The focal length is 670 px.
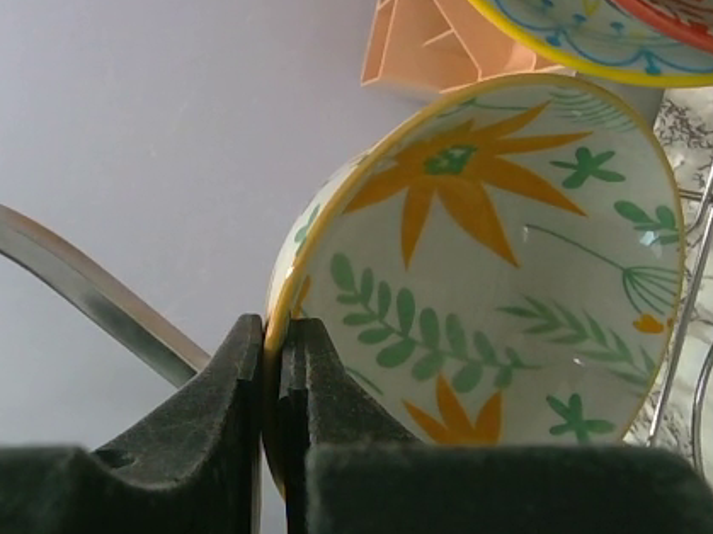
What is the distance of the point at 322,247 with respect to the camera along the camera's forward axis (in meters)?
0.157

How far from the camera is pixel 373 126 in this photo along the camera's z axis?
59.5 cm

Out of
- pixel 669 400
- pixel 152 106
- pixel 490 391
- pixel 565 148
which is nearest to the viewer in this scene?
pixel 565 148

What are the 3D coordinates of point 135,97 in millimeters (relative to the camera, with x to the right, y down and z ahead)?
(-191, -146, 560)

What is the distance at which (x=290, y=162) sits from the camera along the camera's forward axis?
0.591m

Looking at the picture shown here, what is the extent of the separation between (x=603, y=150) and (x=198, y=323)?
1.615ft

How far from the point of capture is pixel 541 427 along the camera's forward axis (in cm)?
19.1

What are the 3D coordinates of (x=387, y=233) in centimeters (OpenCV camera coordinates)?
(0.7, -0.8, 16.8)

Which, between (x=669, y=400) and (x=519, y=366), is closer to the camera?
(x=519, y=366)

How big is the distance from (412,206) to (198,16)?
0.458m

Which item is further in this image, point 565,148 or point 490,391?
point 490,391

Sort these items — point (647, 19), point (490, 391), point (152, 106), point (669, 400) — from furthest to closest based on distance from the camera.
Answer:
point (152, 106) > point (669, 400) > point (490, 391) > point (647, 19)

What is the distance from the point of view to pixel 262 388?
0.376ft

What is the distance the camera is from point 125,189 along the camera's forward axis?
574 millimetres

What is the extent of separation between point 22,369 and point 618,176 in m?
0.570

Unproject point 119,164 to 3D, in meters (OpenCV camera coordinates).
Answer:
(-0.207, -0.090, 0.569)

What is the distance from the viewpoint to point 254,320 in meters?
0.140

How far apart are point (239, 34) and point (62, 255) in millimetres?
410

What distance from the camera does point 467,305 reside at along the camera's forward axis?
0.614ft

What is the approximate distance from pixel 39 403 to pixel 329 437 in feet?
1.978

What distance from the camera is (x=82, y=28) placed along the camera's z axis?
0.542 meters

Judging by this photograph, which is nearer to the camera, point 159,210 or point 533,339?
point 533,339

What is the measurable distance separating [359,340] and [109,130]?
466mm
